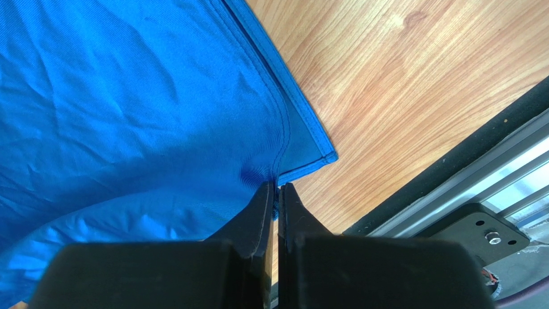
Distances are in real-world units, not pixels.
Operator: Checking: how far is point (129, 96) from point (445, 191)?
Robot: Roughly 9.7 in.
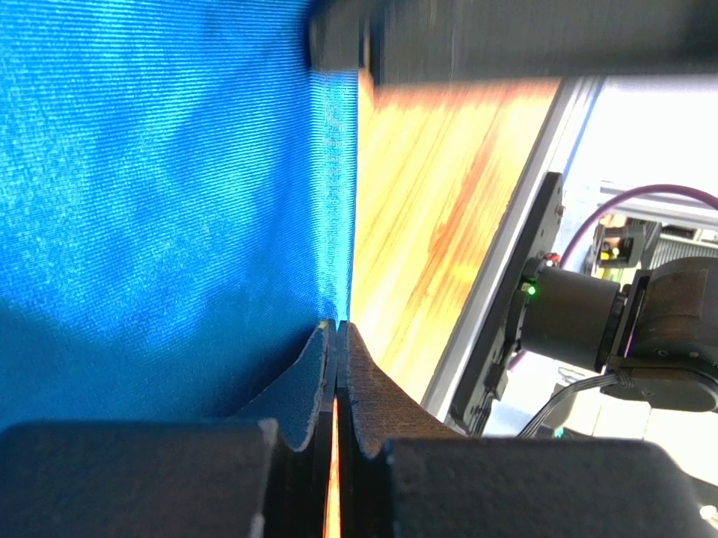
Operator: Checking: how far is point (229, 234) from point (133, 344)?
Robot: Roughly 1.2 in.
